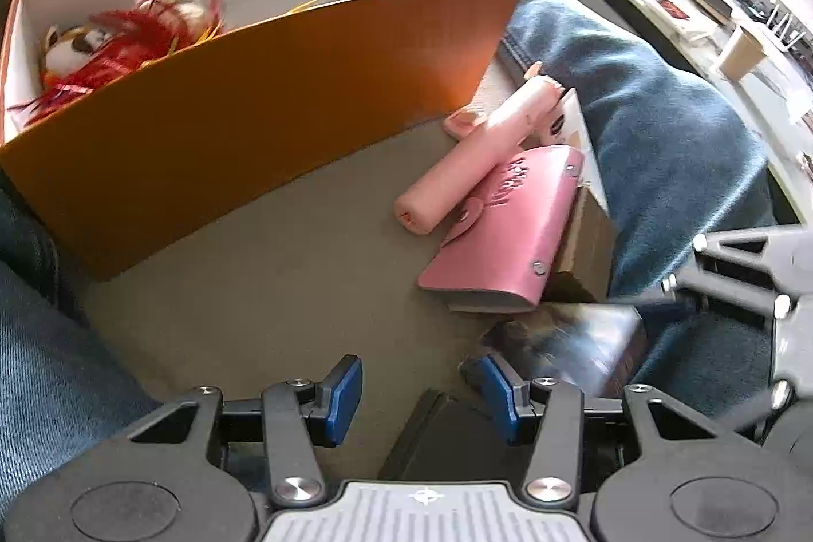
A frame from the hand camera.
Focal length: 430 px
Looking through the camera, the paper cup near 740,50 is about 50 cm away.
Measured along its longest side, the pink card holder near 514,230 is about 11 cm.
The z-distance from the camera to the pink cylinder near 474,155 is 27 cm.
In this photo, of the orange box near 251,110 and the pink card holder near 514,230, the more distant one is the pink card holder.
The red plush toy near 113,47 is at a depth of 17 cm.
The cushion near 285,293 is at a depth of 23 cm.
